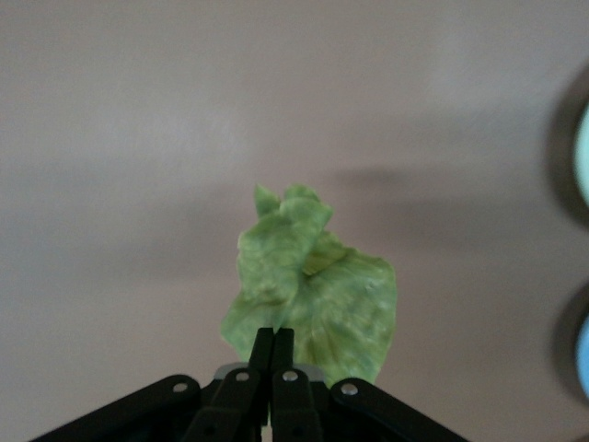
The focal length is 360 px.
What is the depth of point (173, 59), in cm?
33.9
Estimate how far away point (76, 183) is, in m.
0.373
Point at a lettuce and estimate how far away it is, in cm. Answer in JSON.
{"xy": [309, 284], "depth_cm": 16.6}
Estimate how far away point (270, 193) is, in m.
0.177
